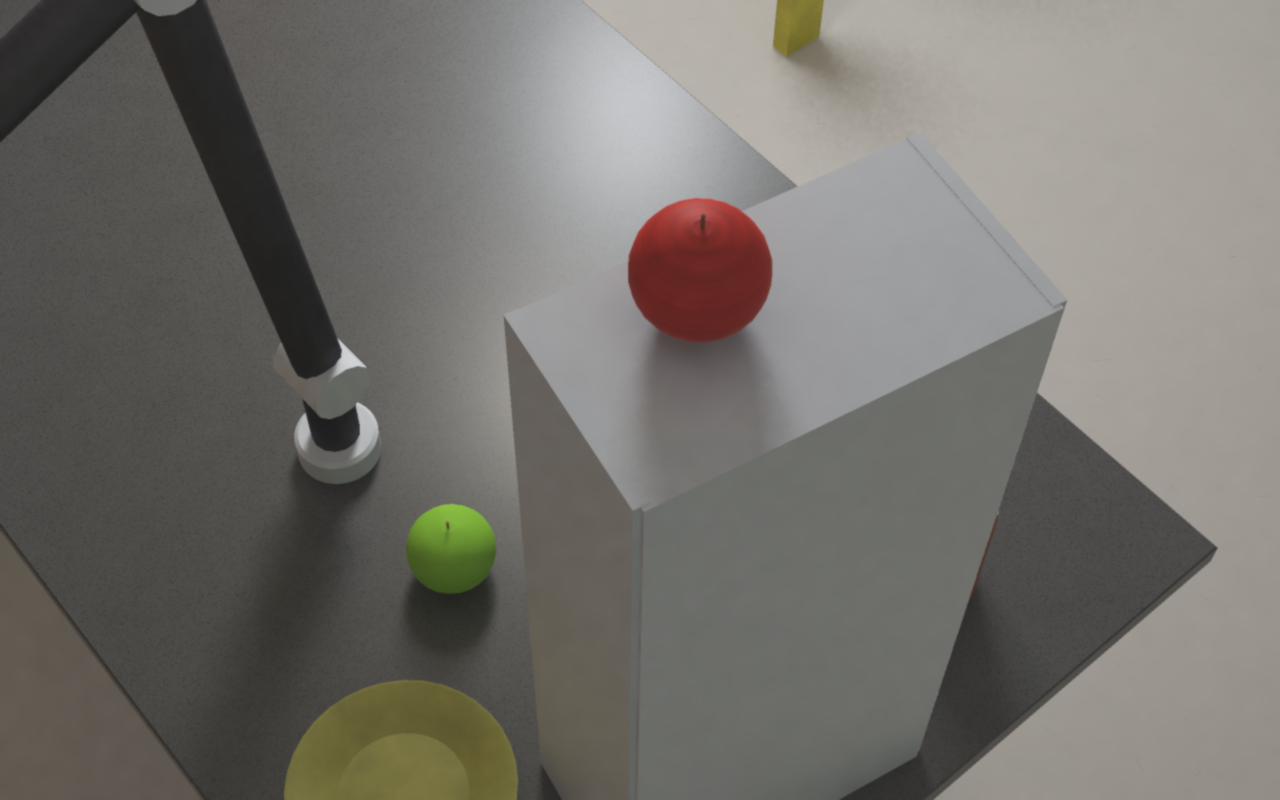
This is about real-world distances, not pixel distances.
spatial distance the point at <1150, 23> to the point at <654, 530>: 2.67 m
the point at <730, 162> camera depth: 2.04 m
the point at <282, 276> to the point at <435, 544> straight line: 0.29 m
the point at <435, 544> camera depth: 1.68 m
3D dist the point at <1018, 233> to the point at <670, 694>: 2.06 m
